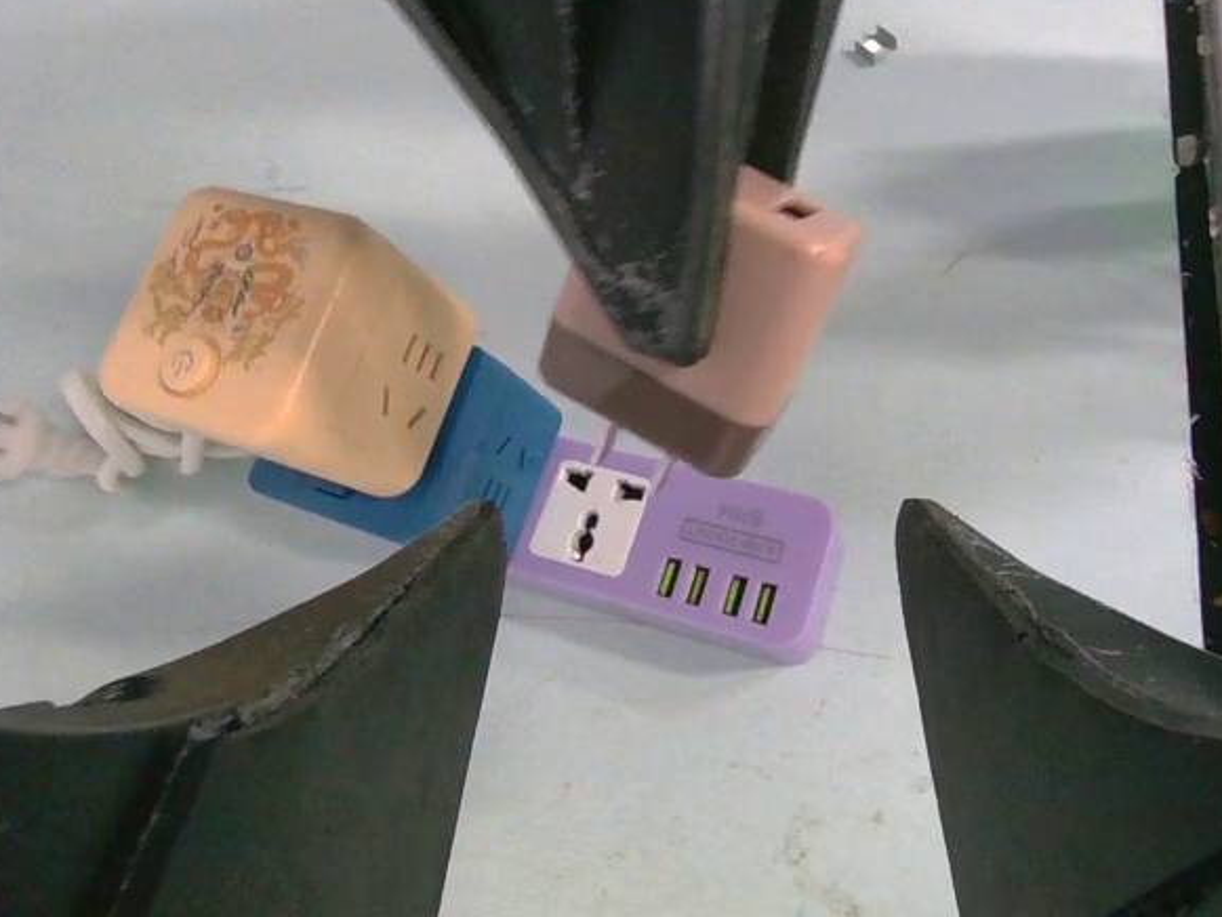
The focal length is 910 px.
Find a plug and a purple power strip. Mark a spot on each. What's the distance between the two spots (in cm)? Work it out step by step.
Plug: at (291, 343), depth ~ 19.3 cm
Purple power strip: at (699, 558), depth ~ 28.3 cm
Gap in the image plane ~ 10.5 cm
Depth gap = 28.3 - 19.3 = 9.0 cm
Straight-line distance = sqrt(gap in the image plane**2 + depth gap**2) = sqrt(10.5**2 + 9.0**2) = 13.8 cm
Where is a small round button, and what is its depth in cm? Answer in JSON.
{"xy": [192, 354], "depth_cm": 19.4}
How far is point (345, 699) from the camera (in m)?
0.085
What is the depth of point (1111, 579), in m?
0.286
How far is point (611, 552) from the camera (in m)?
0.290
